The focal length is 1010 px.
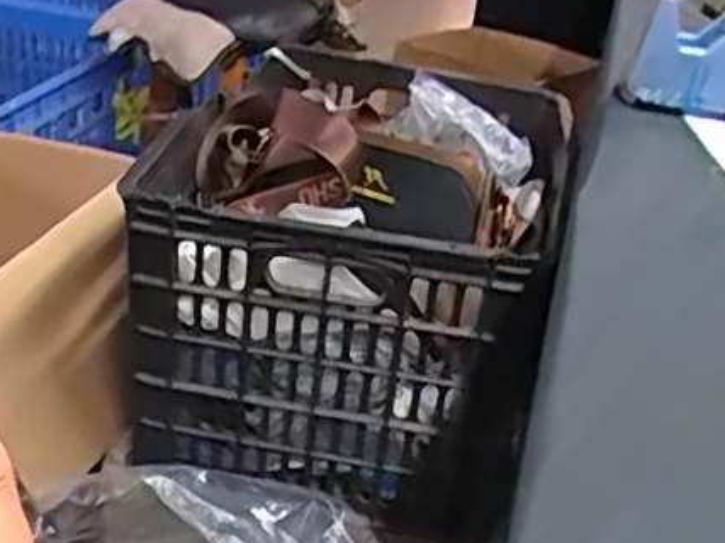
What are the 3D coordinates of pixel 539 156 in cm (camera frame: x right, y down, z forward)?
(18.4, -11.9, 105.4)

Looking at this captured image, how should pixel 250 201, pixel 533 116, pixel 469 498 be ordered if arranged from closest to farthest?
pixel 469 498, pixel 250 201, pixel 533 116

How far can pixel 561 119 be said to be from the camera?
1.041 metres

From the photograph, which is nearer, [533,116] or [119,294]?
[119,294]

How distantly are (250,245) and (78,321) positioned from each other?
277mm

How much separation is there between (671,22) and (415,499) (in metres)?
0.471

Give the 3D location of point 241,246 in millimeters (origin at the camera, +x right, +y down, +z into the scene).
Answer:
(-91, -19, 761)

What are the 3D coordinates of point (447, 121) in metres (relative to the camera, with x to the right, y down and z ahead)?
(0.085, -0.151, 1.013)

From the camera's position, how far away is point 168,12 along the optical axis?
5.069ft

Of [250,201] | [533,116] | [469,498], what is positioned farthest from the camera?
[533,116]

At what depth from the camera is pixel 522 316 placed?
0.738 metres

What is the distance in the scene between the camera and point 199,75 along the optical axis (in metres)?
1.513

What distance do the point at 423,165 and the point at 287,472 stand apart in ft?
0.963

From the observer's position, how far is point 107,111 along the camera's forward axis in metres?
1.855

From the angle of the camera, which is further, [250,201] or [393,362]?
[250,201]

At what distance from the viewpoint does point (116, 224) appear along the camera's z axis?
0.934 meters

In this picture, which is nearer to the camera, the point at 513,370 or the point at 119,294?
the point at 513,370

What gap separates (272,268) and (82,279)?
273mm

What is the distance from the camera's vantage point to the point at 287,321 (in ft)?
2.581

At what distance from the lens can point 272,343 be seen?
0.800 meters

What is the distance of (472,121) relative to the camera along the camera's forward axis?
1038mm

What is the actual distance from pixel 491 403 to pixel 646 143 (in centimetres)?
27.0

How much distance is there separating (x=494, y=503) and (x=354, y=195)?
28.3 centimetres
